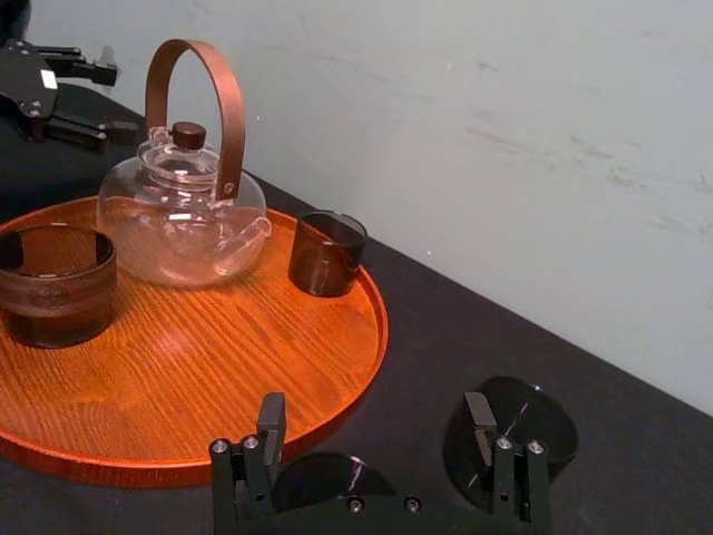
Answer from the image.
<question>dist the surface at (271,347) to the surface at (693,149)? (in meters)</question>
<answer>about 0.387m</answer>
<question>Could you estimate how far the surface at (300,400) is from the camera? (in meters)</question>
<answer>about 0.305m</answer>
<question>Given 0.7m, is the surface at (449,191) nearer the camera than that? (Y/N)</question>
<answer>Y</answer>
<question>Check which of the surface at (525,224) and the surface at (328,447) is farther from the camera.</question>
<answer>the surface at (525,224)</answer>
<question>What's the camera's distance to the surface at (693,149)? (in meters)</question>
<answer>about 0.366m</answer>
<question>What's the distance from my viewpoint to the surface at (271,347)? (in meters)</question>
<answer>about 0.343m</answer>
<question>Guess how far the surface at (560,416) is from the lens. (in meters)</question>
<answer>about 0.285m</answer>
